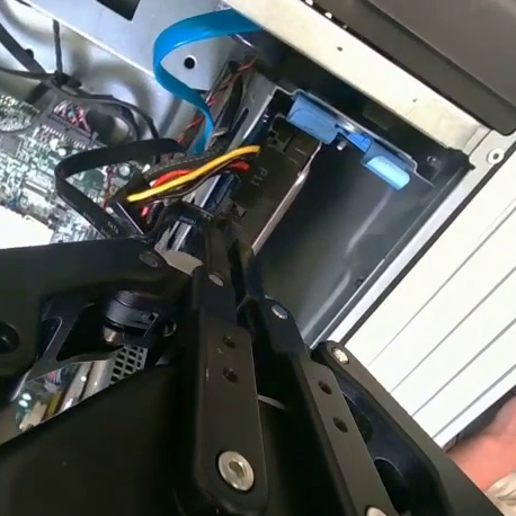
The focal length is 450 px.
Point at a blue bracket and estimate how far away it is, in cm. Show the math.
Position in the image: (316, 121)
Edge pixels: (292, 105), (409, 178)
Size in pixels = √((409 − 292)² + (178 − 105)²) = 138 px
Physical size ≈ 4.7 cm
Distance from the camera = focal length × physical size / size in pixels = 450 × 4.7 / 138 = 15.3 cm
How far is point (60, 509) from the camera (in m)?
0.056
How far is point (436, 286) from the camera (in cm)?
36.3
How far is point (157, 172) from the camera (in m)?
0.154
